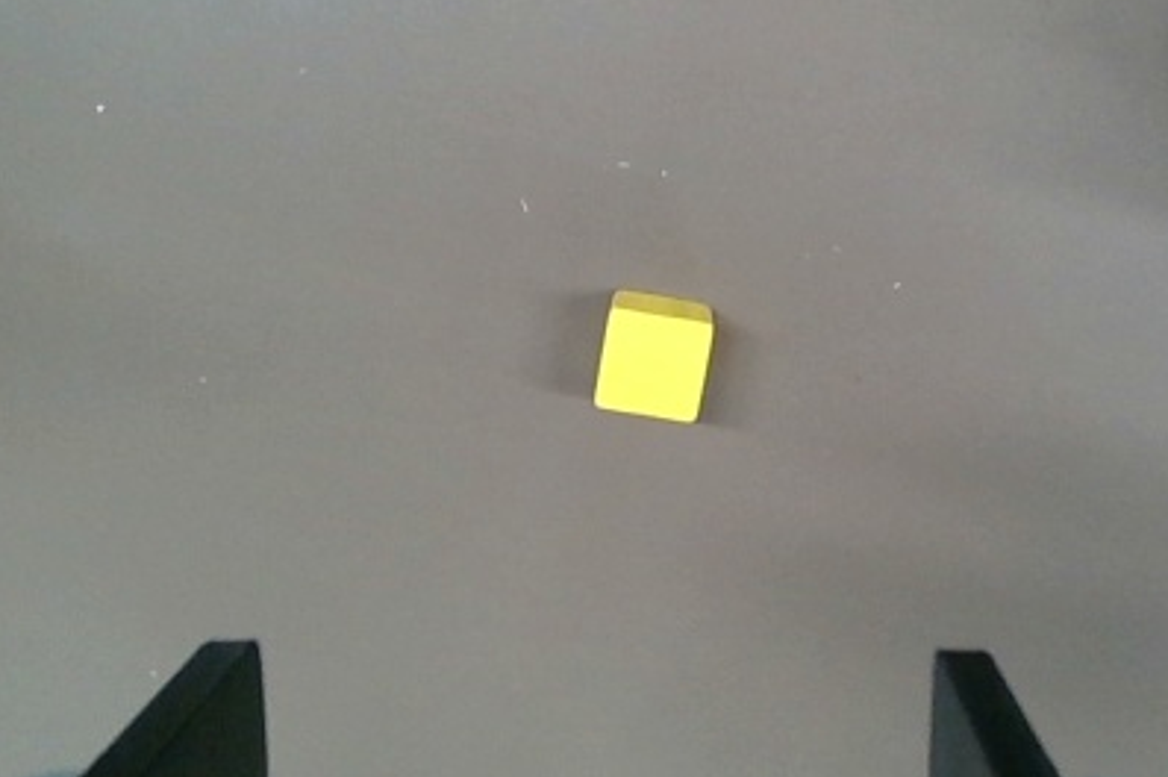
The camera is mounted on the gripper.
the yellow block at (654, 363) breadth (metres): 0.048
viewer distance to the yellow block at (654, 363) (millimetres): 537
